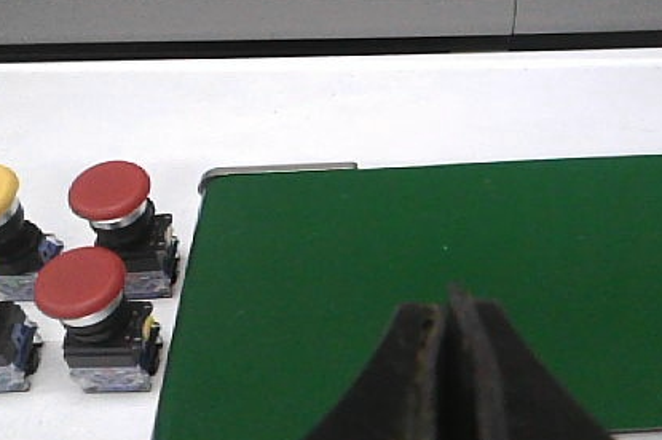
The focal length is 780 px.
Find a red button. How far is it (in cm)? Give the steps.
Pixel: (80, 281)
Edge pixels: (35, 283), (123, 283)
Apparent size = 123 - 35 = 88 px
Actual size ≈ 3.6 cm
Distance = focal length * actual size / apparent size = 780 * 3.6 / 88 = 31.9 cm
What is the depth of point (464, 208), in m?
0.379
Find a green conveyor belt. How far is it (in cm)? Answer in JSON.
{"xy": [619, 260], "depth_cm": 35.6}
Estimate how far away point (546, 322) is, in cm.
33.3
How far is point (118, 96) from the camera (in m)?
0.540
